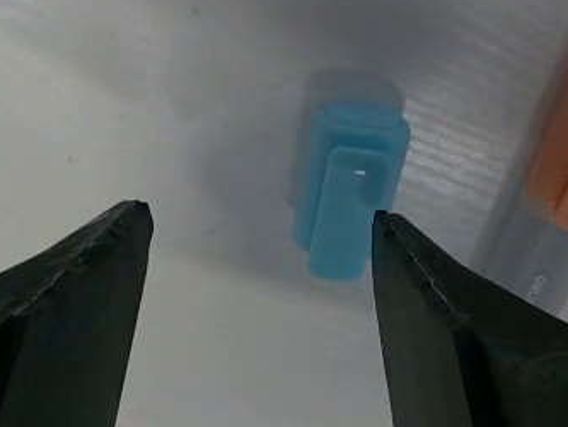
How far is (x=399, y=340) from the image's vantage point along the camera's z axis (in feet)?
0.38

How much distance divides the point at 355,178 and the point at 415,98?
0.02 meters

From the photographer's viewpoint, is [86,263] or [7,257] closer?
[86,263]

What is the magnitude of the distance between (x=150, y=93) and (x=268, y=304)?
0.251 feet

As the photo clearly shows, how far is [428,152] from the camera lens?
17.0cm

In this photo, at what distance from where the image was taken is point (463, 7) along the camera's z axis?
0.477 ft

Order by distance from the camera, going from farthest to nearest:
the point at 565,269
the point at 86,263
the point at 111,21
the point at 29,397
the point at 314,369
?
the point at 314,369 > the point at 565,269 > the point at 111,21 > the point at 86,263 > the point at 29,397

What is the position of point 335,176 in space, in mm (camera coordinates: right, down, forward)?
(12, -9, 158)

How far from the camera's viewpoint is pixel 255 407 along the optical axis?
0.779 ft

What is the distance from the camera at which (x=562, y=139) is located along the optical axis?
15.4 cm

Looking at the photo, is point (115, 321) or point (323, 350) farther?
point (323, 350)

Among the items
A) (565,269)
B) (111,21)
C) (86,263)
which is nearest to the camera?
(86,263)

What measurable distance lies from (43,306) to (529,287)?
0.13 m

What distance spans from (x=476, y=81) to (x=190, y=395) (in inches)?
5.71

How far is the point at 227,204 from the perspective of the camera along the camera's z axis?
0.18 metres

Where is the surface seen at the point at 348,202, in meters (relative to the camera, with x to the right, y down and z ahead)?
(0.016, -0.003, 0.163)

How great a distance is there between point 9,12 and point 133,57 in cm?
3.1

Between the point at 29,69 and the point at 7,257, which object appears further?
the point at 7,257

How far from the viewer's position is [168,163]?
0.580 feet

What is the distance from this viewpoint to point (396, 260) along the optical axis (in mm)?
118

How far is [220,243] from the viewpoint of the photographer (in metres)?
0.19

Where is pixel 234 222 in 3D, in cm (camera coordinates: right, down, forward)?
(-1.4, 0.2, 18.8)

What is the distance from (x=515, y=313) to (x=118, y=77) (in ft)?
0.37
